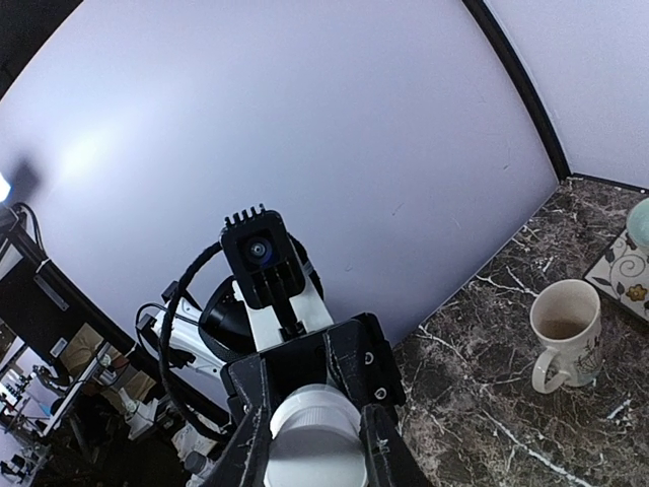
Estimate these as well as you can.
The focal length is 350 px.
The mug located at (566, 311) sits 425 millimeters from the gripper's fingertips.
The Euclidean distance from the gripper fingertips to the white cap located at (316, 446) is 16 millimeters.
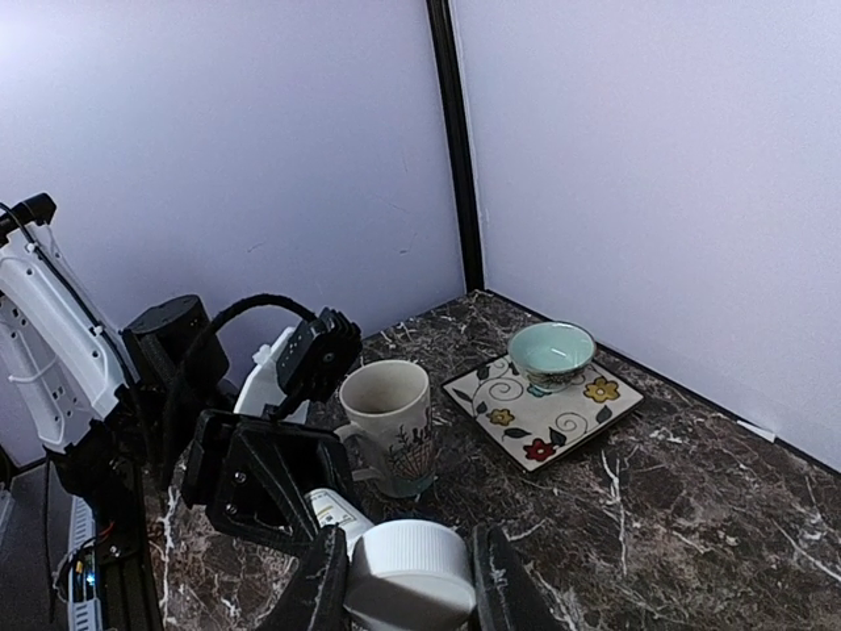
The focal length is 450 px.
The mug located at (384, 397) sits 403 millimeters from the gripper's fingertips.
The Euclidean distance from the gripper fingertips to the white cap located at (410, 579) is 17 millimeters.
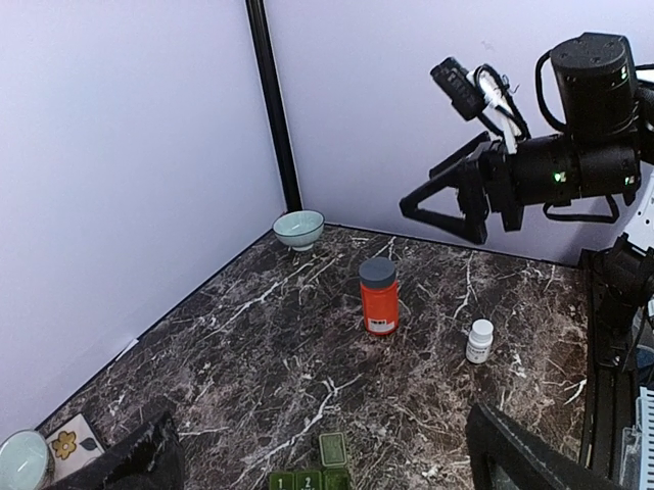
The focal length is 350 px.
The small white pill bottle located at (480, 339) sits 384 millimeters from the gripper's fingertips.
